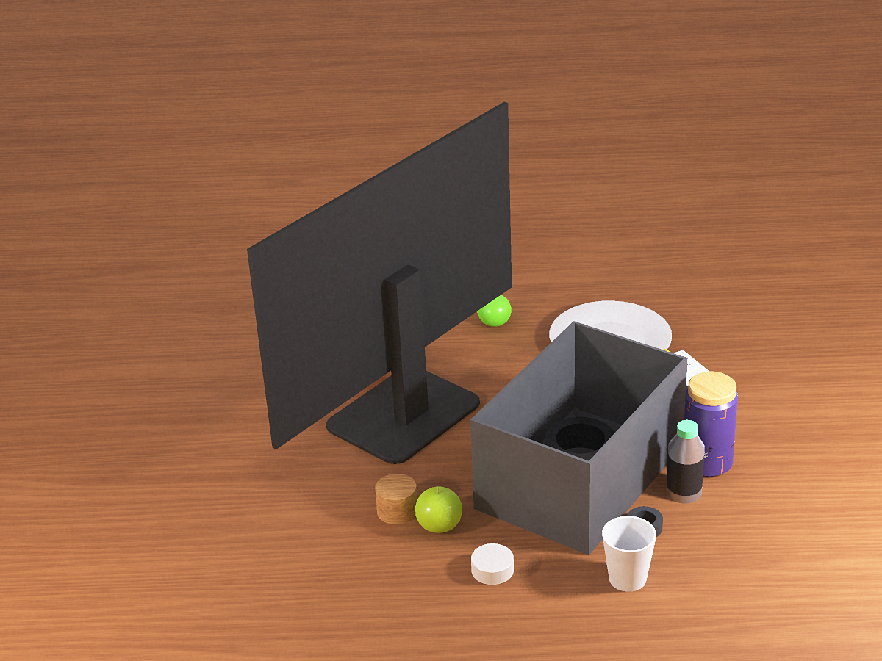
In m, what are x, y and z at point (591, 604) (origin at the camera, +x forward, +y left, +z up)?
(2.245, -0.211, -0.385)

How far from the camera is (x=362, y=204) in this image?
2.351m

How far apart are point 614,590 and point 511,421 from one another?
1.045ft

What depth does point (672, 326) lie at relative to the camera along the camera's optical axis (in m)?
2.810

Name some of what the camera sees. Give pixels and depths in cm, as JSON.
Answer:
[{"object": "cylinder", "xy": [396, 499], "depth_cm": 237.9}, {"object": "monitor", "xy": [384, 293], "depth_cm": 246.7}]

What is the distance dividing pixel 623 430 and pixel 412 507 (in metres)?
0.343

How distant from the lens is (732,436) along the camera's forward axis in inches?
95.84

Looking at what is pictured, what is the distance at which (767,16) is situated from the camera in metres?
3.905

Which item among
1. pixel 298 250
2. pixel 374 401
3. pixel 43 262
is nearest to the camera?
pixel 298 250

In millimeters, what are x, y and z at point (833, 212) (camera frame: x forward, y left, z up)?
(3112, -764, 229)

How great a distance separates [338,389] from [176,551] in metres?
0.344

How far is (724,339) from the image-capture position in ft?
9.088

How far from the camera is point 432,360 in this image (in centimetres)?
275.5

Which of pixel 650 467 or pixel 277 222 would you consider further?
pixel 277 222

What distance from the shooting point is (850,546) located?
7.620 feet

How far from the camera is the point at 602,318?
2827 millimetres

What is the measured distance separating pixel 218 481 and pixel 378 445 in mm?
258

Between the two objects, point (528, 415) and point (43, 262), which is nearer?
point (528, 415)
